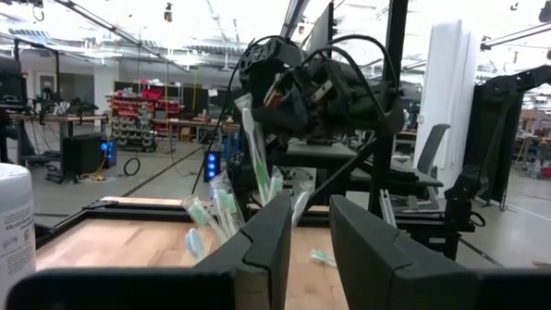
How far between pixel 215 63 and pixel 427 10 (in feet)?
9.87

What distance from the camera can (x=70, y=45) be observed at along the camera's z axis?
4499 mm

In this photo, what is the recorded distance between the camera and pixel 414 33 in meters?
3.64

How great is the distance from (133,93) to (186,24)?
128.6 centimetres

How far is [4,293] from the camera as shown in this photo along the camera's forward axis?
0.809ft

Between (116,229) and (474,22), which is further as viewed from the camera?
(474,22)

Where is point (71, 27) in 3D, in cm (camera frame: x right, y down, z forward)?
(-297.4, -186.2, 439.9)

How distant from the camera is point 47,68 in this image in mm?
4517

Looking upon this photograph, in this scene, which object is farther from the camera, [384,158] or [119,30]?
[119,30]

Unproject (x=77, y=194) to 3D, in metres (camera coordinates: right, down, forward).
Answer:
(-1.927, 0.387, 2.942)

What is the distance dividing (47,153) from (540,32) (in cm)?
603.6

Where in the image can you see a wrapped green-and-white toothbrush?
(253,151)

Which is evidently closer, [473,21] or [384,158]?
[384,158]

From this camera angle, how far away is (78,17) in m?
4.37

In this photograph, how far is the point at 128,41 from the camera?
4532 mm

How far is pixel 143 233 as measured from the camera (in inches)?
21.65

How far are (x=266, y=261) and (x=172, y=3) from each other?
4.97 m

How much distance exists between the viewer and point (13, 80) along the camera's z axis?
3125mm
